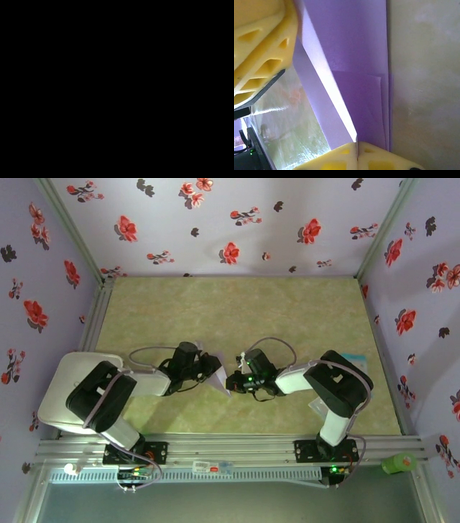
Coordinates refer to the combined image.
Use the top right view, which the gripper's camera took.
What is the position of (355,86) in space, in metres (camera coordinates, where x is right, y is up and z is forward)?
(0.004, -0.001, 0.083)

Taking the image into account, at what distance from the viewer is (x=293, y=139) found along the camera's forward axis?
0.193 meters

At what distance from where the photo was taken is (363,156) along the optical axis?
74 millimetres

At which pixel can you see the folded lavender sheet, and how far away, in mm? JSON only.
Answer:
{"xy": [344, 21], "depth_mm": 71}

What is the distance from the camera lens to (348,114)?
97 millimetres

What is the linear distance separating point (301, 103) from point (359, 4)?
11.3 centimetres

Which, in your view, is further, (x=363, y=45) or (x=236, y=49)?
(x=363, y=45)

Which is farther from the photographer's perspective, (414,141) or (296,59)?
(296,59)

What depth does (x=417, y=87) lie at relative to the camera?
0.067 meters

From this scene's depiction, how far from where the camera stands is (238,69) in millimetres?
63

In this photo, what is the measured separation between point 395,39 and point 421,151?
48mm

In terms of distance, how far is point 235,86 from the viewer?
0.068 m

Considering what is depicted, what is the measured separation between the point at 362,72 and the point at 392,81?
0.56 inches

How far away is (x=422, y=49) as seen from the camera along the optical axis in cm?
6.3

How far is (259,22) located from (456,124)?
71 millimetres

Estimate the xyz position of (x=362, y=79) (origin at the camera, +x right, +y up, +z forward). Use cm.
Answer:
(0.7, 0.2, 8.1)

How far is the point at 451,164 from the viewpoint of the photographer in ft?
0.197
